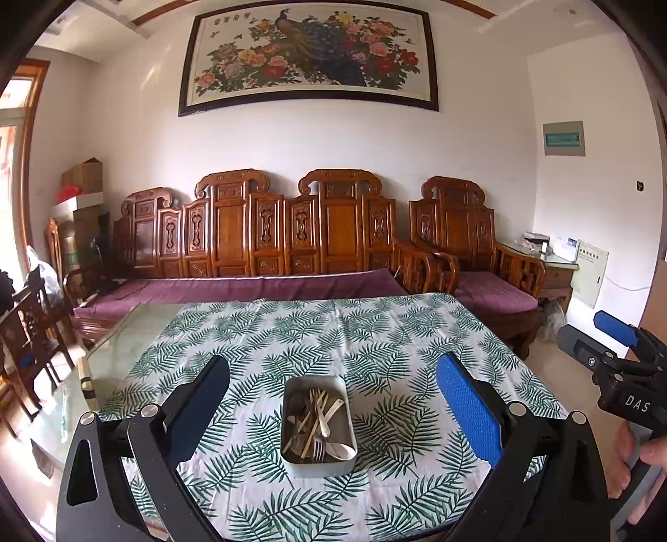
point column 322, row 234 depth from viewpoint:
157.6 centimetres.
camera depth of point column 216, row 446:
37.5 centimetres.
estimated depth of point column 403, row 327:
79.3 centimetres.
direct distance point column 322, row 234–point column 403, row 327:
95.0 centimetres.
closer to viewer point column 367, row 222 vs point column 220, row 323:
Point column 220, row 323.
